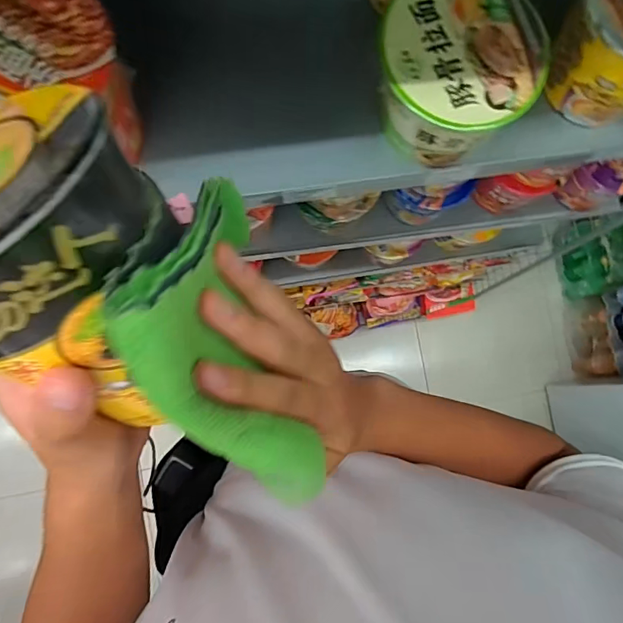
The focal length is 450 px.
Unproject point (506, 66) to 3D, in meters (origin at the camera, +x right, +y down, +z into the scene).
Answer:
(0.164, -0.201, 0.381)

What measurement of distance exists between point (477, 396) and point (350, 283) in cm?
99.5

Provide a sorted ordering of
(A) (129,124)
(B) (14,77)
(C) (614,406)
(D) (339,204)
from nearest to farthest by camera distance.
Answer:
(B) (14,77), (A) (129,124), (D) (339,204), (C) (614,406)

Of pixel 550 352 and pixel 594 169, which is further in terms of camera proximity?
pixel 550 352

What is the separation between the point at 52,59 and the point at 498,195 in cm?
55.5

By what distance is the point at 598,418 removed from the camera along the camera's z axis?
1275 mm

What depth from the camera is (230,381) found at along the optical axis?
19.2cm

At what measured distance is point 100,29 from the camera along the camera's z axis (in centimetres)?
36.3

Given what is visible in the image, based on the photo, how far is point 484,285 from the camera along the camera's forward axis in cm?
141.1

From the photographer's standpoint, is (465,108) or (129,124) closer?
(465,108)

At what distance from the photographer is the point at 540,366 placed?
166.6 cm

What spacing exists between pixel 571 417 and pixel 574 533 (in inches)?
55.57

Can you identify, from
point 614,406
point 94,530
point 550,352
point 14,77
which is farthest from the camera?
point 550,352

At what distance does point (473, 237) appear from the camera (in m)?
0.870

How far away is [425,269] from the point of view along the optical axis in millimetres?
1089

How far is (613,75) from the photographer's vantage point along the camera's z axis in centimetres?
40.5

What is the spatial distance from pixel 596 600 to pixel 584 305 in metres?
1.617

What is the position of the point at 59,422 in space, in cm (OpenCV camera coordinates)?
(-9.2, 4.2, 17.4)

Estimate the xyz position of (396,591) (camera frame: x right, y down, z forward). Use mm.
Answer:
(42, 136, 203)

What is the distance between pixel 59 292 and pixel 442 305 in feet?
4.533

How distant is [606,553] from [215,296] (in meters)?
0.227

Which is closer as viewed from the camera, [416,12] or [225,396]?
[225,396]

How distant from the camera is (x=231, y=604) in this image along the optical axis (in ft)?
0.781
